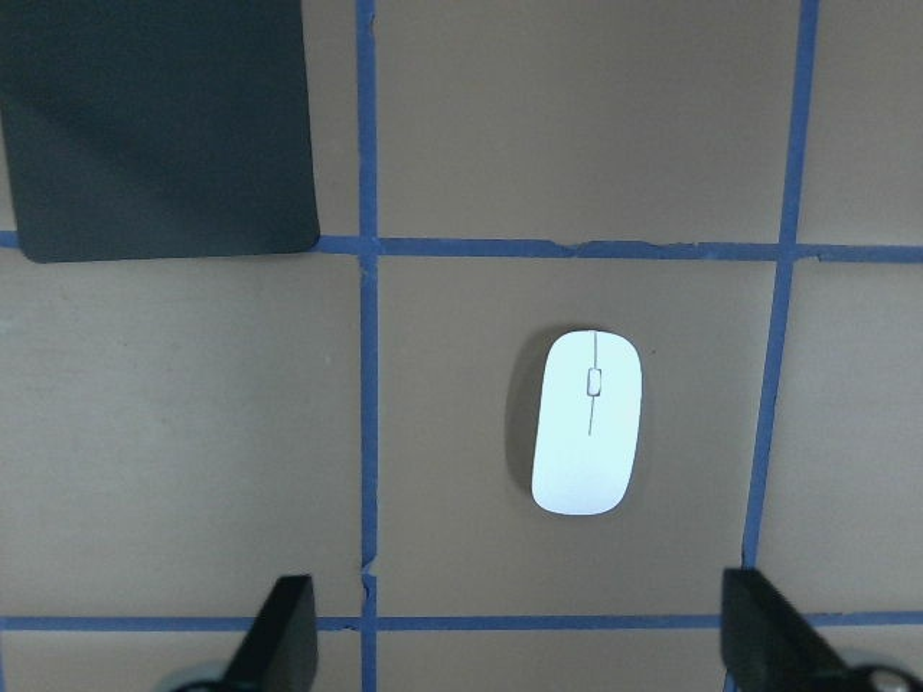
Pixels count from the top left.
Is the white mouse's width under 2.6 cm?
(1) Yes
(2) No
(2)
what is distance of the white mouse to the camera
(1) 38 cm
(2) 24 cm
(3) 15 cm
(1)
How much length does the white mouse have?
(1) 3 cm
(2) 11 cm
(3) 6 cm
(2)
